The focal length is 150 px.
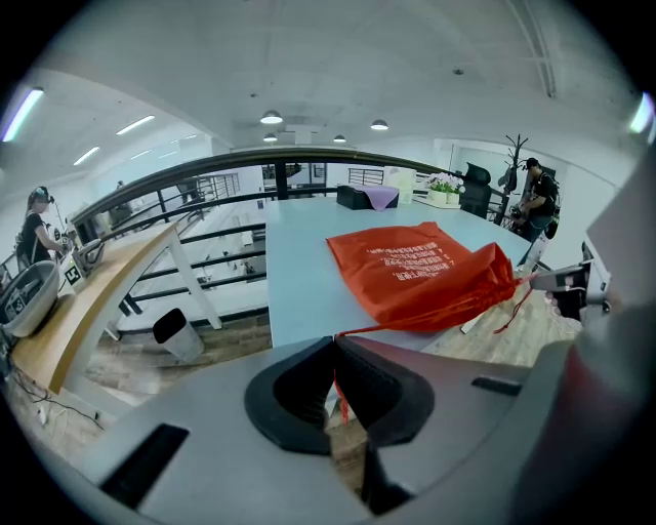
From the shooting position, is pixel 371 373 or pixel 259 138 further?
pixel 259 138

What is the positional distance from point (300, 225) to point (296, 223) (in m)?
0.021

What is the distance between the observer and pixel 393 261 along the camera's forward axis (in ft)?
0.723

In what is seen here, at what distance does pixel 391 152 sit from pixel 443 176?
17.677ft

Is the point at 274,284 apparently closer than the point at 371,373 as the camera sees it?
No

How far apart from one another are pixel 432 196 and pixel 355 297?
3.141ft

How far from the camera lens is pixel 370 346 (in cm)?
8.6

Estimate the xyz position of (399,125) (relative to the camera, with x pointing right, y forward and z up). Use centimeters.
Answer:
(205.9, 349.1, 400.3)

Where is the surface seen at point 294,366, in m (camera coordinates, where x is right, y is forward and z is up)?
(-0.018, 0.068, -0.053)

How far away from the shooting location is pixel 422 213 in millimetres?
595

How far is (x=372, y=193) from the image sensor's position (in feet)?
1.823

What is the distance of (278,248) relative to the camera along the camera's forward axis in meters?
0.301

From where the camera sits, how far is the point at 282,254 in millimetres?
280

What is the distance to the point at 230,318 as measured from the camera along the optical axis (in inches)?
37.09

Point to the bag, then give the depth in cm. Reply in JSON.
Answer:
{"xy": [421, 272], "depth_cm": 20.1}

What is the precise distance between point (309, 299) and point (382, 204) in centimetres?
53.5

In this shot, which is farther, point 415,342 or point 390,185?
point 390,185

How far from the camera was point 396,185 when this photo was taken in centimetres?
70.9
